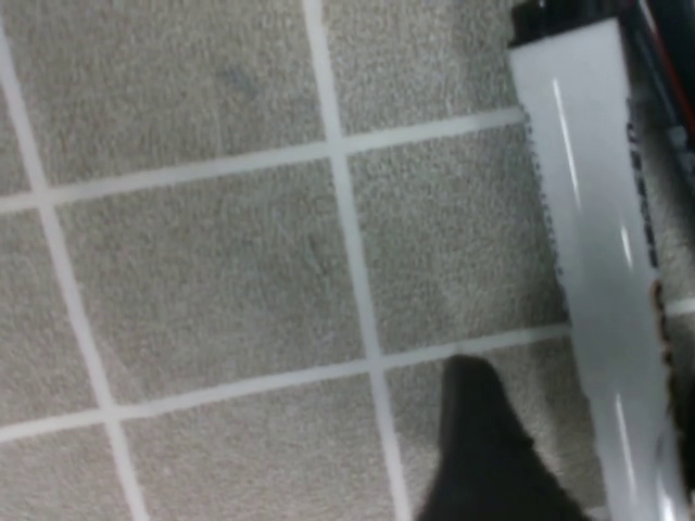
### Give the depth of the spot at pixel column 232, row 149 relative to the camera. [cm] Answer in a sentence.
From the viewpoint of this photo, the spot at pixel column 232, row 149 is 10.4 centimetres away.

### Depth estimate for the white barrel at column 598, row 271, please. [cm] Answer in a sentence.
The white barrel at column 598, row 271 has a depth from the camera of 10.1 centimetres.

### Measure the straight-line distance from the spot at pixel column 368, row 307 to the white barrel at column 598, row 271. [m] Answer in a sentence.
The spot at pixel column 368, row 307 and the white barrel at column 598, row 271 are 0.037 metres apart.

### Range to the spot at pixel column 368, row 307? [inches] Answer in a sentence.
From the viewpoint of this photo, the spot at pixel column 368, row 307 is 4.4 inches away.

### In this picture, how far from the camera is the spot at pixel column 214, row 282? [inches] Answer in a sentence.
The spot at pixel column 214, row 282 is at a depth of 4.3 inches.

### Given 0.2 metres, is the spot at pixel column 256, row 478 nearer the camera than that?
yep

